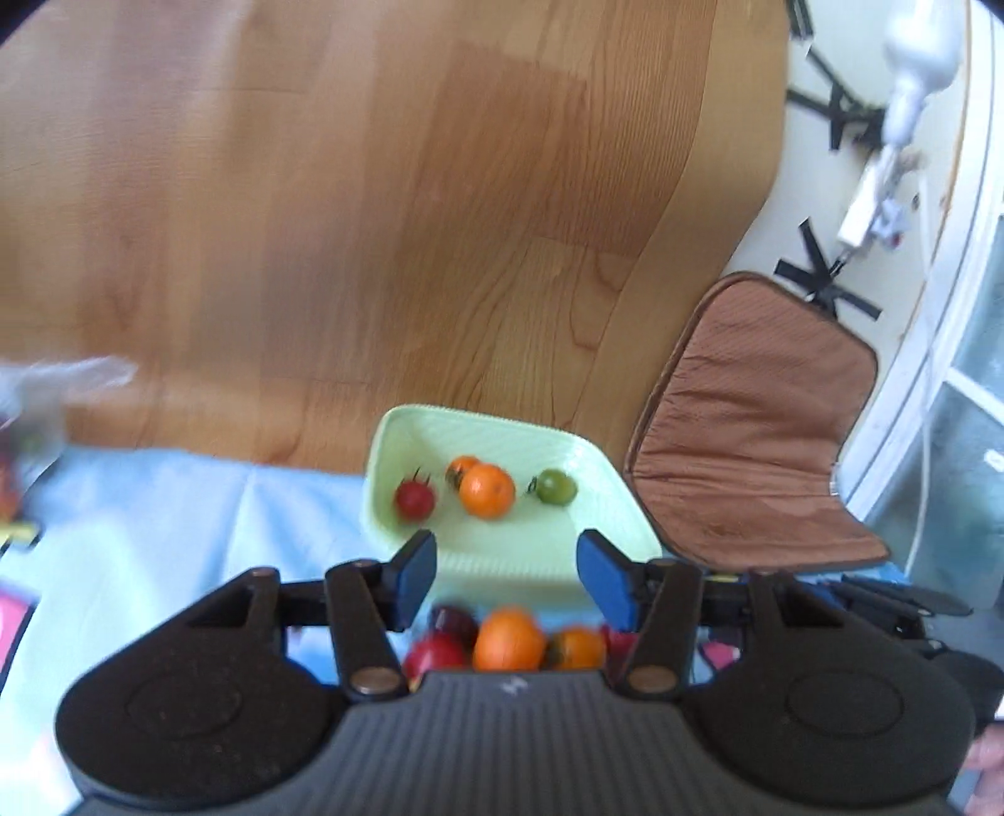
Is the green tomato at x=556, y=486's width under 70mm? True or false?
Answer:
True
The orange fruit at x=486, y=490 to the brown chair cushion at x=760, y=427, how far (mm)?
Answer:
330mm
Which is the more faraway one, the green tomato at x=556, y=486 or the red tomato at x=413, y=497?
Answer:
The green tomato
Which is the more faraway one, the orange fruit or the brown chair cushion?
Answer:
The brown chair cushion
